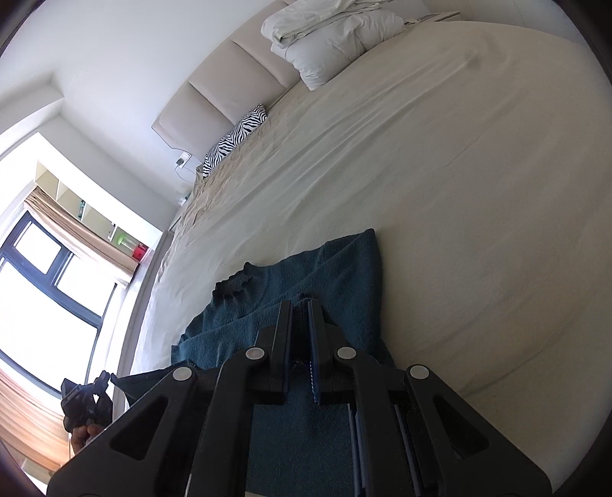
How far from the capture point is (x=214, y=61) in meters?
1.19

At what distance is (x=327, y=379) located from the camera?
0.228 feet

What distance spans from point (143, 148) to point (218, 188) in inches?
55.99

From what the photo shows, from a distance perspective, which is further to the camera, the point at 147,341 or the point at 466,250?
the point at 147,341

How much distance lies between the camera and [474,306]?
153 millimetres

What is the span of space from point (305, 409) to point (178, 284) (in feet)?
2.02

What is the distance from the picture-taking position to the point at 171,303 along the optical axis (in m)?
0.62

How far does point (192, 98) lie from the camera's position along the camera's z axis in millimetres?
1362

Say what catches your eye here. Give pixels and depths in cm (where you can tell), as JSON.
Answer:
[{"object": "sweater", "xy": [337, 275], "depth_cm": 26.7}, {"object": "bright window", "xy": [38, 306]}]

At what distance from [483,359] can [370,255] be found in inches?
6.24

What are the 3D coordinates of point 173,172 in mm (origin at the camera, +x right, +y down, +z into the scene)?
(-1203, -694, 1918)

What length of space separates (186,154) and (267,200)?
1.73m

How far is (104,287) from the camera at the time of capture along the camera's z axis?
1932mm

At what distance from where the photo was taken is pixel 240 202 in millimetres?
656

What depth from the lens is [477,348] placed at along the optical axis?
0.13 m

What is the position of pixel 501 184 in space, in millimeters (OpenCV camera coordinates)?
(208, -66, 177)

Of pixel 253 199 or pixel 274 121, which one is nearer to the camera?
pixel 253 199

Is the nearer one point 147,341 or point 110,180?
point 147,341
